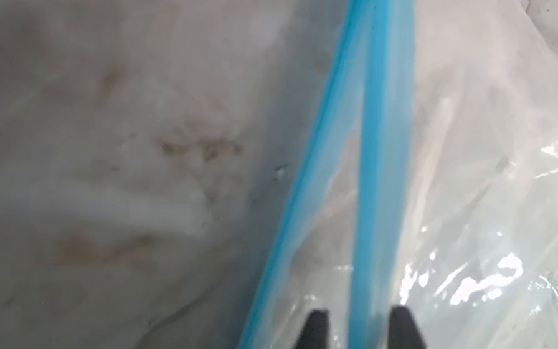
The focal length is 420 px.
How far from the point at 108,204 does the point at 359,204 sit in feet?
0.196

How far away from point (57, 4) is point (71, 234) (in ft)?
0.102

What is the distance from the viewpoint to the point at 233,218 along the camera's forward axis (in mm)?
89

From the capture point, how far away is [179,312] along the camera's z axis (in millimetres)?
89

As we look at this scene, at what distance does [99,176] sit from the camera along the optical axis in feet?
0.229

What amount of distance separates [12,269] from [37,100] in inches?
0.87

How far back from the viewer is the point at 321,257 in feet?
0.353

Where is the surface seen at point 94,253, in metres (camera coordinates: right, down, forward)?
(-0.027, 0.010, 0.074)

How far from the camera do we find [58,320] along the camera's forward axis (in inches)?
2.92

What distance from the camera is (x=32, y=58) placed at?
0.193 feet

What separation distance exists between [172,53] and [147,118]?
10mm

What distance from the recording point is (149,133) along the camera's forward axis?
2.83 inches

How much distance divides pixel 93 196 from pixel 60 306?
0.053 ft

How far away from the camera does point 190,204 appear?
82mm

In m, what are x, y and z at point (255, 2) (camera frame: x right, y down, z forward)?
(-0.004, -0.030, 0.075)

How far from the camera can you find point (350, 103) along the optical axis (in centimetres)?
9.8

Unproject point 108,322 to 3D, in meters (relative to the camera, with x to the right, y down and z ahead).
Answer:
(-0.026, 0.021, 0.080)
